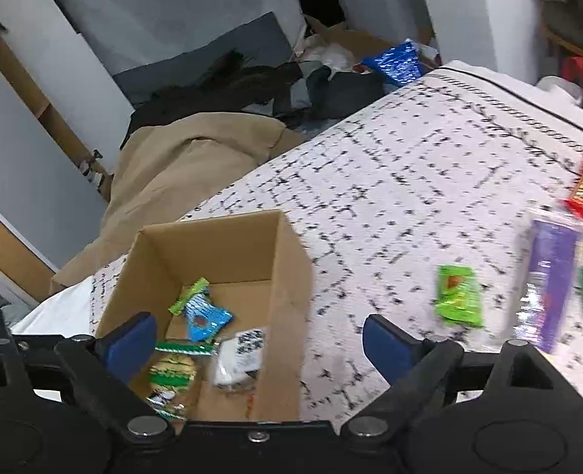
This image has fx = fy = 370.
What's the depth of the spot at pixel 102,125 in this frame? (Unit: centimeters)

The depth is 162.5cm.

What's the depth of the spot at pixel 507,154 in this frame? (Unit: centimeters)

The depth is 36.3cm.

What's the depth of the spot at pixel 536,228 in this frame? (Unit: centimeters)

The depth is 25.6cm.

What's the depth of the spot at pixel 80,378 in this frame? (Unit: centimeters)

The depth is 6.6cm.

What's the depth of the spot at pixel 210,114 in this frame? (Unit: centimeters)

The depth is 89.8cm.

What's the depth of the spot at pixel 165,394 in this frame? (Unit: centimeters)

The depth is 29.7cm.

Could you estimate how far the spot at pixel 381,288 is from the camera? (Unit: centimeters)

About 33.6cm.

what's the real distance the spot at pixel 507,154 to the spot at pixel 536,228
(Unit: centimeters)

It comes to 14.3cm.

